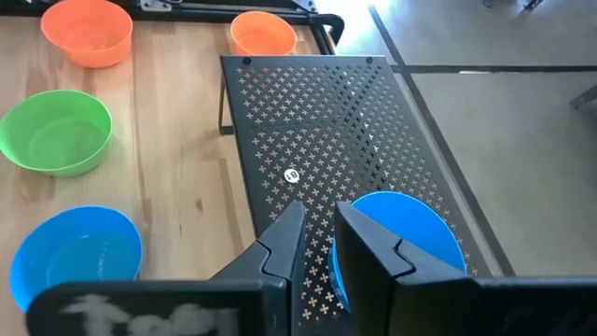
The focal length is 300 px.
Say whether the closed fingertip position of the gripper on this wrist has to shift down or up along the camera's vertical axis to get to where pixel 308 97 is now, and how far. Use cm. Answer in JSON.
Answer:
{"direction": "up", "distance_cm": 10.1}

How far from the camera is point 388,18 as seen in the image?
8.009 feet

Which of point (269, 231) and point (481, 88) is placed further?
point (481, 88)

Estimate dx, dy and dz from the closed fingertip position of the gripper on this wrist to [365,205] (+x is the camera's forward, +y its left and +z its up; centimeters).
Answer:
(15.7, -5.0, -1.5)

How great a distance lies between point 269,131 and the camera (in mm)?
324

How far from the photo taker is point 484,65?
2.479 m

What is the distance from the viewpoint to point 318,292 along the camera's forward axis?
0.263 m

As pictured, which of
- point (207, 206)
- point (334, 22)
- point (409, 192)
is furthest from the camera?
point (334, 22)

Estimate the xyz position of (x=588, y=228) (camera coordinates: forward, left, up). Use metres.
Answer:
(1.897, -1.845, -0.381)

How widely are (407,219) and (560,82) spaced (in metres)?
3.345

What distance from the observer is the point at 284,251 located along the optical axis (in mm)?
70

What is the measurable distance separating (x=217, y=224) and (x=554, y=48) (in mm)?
3835

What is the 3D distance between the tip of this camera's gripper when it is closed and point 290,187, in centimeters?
19.3

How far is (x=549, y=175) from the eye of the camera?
6.722 feet

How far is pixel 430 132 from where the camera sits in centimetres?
194.2

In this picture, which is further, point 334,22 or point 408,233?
point 334,22

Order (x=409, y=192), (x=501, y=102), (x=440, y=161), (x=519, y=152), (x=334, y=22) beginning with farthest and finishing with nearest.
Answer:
(x=501, y=102)
(x=519, y=152)
(x=440, y=161)
(x=334, y=22)
(x=409, y=192)

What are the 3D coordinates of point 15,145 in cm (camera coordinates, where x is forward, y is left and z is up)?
(37.4, 34.9, 2.8)

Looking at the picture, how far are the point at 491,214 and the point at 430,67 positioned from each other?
1.156m

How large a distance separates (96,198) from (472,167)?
203.4 cm

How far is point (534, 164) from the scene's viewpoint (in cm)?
205.5

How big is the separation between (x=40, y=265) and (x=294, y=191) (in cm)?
29.4

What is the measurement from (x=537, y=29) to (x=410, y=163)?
376.8 cm

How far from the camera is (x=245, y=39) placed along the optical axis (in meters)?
0.583

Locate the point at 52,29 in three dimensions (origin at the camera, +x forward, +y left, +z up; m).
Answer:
(0.454, 0.368, 0.210)

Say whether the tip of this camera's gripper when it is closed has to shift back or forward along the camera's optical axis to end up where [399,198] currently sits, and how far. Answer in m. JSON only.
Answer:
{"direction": "forward", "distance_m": 0.162}

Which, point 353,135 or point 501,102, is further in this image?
point 501,102
